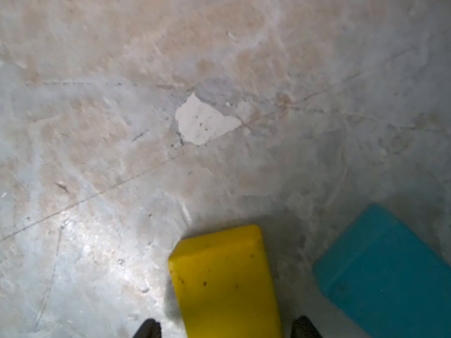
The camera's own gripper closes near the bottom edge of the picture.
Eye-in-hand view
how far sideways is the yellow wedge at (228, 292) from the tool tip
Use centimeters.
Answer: 0.3 cm right
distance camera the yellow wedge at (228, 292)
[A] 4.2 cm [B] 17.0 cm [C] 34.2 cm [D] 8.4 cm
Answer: [D]
